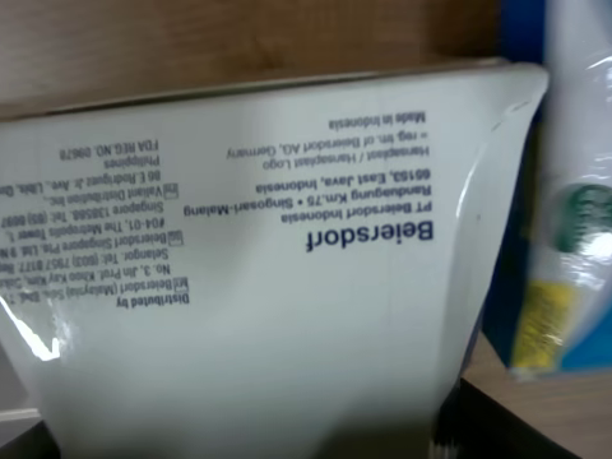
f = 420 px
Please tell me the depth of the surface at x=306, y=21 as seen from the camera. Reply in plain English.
Roughly 12.0 centimetres from the viewpoint.
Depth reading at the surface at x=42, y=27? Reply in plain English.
I'd estimate 11.8 centimetres.
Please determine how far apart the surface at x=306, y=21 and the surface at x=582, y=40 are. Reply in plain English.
Estimated: 7.0 centimetres.
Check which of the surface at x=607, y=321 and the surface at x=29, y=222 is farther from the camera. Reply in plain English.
Looks like the surface at x=607, y=321.
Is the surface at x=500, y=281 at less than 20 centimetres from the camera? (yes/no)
Yes
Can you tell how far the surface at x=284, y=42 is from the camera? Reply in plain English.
It's 12.2 centimetres away.
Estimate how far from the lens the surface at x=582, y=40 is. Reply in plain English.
It's 9.4 centimetres away.
